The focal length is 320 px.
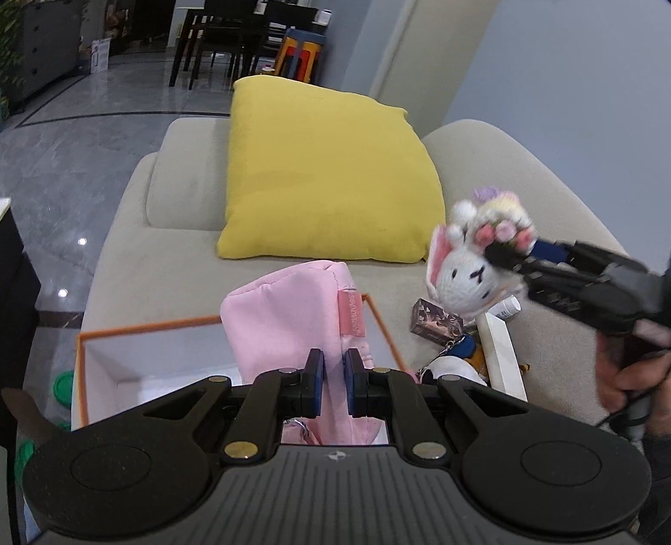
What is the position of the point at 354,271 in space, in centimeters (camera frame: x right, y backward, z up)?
(3.1, -52.8, 0.1)

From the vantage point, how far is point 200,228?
52.3 centimetres

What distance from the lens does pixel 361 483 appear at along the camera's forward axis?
1.99 inches

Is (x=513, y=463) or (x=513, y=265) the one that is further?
(x=513, y=265)

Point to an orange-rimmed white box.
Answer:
(132,332)

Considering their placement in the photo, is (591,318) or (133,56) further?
(133,56)

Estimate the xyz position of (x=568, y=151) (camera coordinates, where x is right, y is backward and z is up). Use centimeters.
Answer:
(56.1, -59.1, 30.1)

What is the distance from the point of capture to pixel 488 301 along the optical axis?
239 millimetres

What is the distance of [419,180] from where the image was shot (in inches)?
21.41

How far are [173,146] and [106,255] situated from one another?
0.818 ft

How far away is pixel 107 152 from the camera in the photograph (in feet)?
4.116

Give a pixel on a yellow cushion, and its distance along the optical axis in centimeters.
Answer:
[325,174], 47.9 centimeters

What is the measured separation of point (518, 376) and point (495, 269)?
23.3 cm

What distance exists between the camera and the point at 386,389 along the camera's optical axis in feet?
0.335

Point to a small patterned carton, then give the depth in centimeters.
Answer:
(435,323), 45.9 centimeters

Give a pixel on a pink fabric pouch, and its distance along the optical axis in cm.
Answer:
(286, 319), 14.4 cm

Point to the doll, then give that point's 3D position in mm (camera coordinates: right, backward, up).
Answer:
[472, 269], at (105, -234, 3)

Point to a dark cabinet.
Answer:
[9,319]

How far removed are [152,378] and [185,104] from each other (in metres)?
2.232

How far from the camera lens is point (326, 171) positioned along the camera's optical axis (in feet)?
1.578

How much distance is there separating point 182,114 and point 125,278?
1.808m

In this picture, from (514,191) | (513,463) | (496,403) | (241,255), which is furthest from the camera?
(514,191)

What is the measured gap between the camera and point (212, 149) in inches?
21.68
